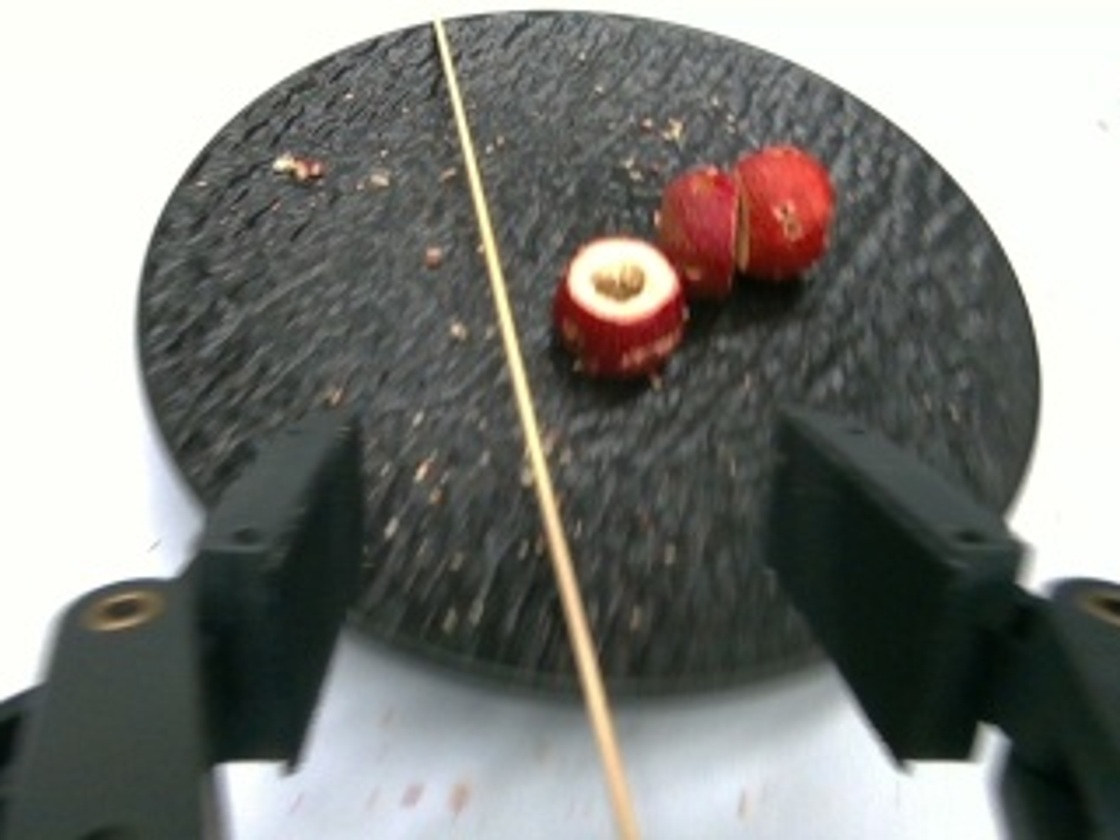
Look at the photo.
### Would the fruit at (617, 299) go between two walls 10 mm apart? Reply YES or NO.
NO

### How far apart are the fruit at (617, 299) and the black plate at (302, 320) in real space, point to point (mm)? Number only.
73

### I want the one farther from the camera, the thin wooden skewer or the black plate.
black plate

